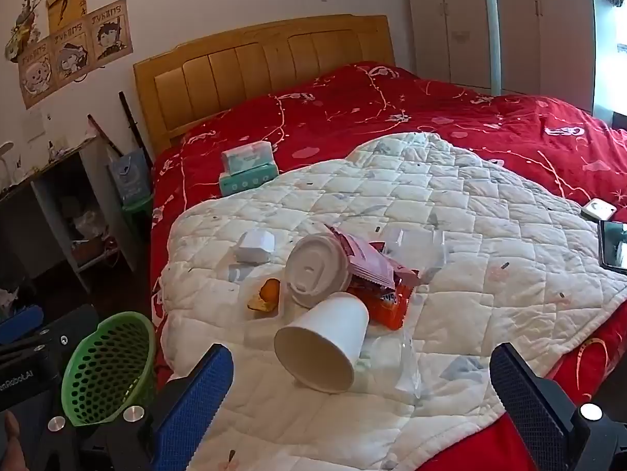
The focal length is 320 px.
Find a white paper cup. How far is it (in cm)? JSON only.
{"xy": [320, 347], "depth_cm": 25.5}
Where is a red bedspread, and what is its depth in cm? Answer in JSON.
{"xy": [544, 140], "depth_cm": 88.4}
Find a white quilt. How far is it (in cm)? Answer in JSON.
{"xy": [286, 455], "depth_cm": 21.6}
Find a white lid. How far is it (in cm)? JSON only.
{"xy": [317, 272], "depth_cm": 36.2}
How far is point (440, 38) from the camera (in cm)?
188.2
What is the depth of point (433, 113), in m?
1.232
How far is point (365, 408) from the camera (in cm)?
25.1
